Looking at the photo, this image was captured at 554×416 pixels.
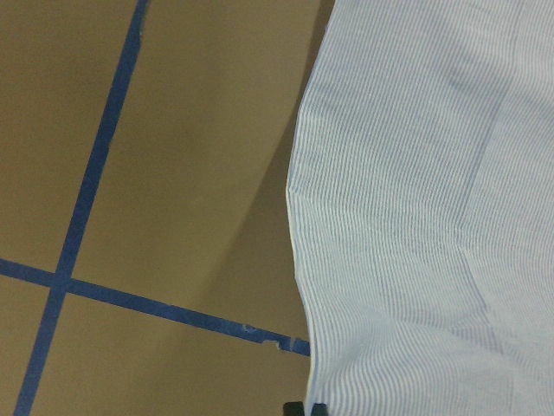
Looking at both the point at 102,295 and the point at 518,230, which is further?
the point at 518,230

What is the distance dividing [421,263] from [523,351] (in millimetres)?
86

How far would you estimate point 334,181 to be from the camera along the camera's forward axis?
256 millimetres

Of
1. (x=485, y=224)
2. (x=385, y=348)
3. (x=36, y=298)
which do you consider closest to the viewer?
(x=385, y=348)

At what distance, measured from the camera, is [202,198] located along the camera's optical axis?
0.842 feet

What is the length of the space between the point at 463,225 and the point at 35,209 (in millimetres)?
273

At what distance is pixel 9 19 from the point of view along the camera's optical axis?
22.7cm

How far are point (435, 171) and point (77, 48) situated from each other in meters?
0.234

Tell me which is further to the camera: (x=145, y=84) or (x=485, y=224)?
(x=485, y=224)

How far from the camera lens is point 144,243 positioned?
0.256 metres

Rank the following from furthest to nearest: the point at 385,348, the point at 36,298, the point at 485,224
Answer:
the point at 485,224
the point at 36,298
the point at 385,348

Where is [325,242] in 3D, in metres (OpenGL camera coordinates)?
(0.030, -0.019, -0.246)

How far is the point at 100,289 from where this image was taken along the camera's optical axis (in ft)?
0.830

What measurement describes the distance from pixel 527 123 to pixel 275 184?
176mm

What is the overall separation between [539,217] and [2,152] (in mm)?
346

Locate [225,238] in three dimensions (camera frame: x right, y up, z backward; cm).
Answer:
(-3.3, -1.8, -25.9)

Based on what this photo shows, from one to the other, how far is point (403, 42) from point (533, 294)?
7.51 inches

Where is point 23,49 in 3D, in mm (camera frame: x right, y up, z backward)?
(-146, 92, -230)

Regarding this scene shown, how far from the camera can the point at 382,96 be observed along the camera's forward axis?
0.843ft

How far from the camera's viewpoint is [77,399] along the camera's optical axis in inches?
9.81

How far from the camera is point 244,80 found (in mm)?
251

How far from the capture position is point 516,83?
26.8 cm

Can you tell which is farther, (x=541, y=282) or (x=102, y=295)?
(x=541, y=282)
